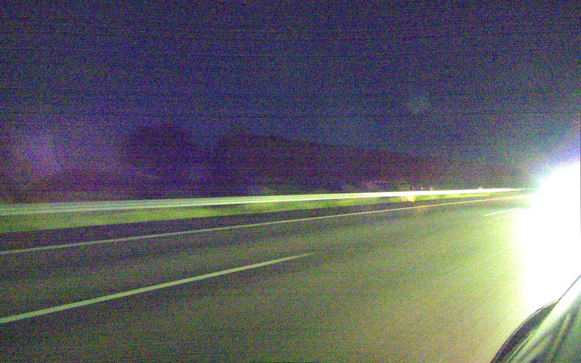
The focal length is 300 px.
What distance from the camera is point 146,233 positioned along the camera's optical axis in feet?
27.3

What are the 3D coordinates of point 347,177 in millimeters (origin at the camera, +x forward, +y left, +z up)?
(27797, -5629, 43)

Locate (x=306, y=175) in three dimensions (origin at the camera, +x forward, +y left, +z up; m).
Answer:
(24.47, -1.60, 0.19)

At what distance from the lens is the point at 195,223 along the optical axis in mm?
10176

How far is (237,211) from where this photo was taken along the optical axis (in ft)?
44.8

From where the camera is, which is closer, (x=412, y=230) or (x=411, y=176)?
(x=412, y=230)

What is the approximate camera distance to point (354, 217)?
482 inches

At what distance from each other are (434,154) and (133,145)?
129 feet

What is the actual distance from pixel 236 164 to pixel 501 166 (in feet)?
186

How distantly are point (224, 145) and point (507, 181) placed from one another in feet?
178

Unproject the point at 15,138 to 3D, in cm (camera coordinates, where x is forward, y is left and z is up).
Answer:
(2631, 2376, 332)

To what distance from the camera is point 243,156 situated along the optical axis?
20.7 m

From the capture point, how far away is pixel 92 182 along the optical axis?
31802mm

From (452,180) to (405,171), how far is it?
11188mm

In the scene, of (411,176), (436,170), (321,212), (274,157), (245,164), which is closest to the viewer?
(321,212)

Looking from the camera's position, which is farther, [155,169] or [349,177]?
[155,169]

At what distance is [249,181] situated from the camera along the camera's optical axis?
20.6 meters

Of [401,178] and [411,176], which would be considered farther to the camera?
[411,176]

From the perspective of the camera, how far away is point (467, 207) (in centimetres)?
1717

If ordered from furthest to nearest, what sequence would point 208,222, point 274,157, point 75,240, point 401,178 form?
point 401,178 → point 274,157 → point 208,222 → point 75,240

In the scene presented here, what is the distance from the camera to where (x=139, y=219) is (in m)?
10.8

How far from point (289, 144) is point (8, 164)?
24241 mm

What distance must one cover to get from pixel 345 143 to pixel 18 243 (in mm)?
24846
